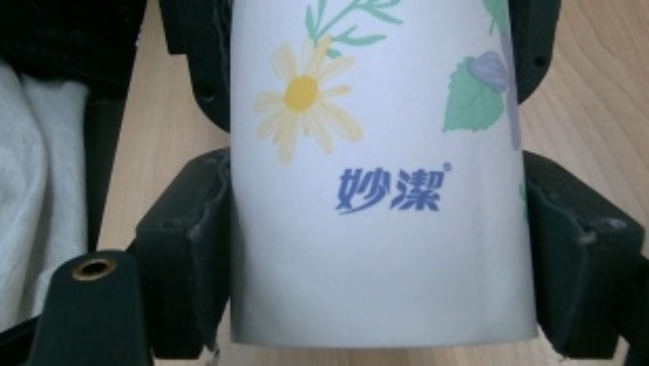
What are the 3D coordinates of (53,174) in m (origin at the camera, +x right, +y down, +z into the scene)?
(-0.150, -0.005, 0.253)

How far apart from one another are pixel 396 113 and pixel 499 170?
0.018 meters

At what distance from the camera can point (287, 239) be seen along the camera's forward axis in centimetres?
7.0

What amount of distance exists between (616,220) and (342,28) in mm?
48

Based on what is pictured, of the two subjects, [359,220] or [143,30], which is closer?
[359,220]

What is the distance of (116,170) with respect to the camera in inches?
9.49

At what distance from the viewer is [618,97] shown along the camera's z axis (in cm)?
19.8

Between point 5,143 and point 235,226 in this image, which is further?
point 5,143

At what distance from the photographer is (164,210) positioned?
0.229 ft

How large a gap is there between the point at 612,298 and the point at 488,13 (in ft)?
0.155

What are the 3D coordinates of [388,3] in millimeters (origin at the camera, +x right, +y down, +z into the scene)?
(10, -28, 68)

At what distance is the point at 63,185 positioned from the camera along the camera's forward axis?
0.821 feet

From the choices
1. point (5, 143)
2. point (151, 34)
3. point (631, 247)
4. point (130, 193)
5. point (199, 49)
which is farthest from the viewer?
point (151, 34)

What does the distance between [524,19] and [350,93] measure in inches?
2.40

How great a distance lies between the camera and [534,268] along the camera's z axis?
0.252 ft

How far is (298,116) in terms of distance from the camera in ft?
0.219

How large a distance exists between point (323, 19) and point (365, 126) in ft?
0.060

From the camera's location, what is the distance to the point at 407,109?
0.065m

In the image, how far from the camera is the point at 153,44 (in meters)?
0.283

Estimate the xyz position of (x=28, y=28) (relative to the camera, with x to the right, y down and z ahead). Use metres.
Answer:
(-0.196, -0.102, 0.295)

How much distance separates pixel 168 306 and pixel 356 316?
27 mm

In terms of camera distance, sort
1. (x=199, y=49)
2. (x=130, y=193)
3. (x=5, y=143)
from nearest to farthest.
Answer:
1. (x=199, y=49)
2. (x=130, y=193)
3. (x=5, y=143)

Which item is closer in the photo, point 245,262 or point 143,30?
point 245,262
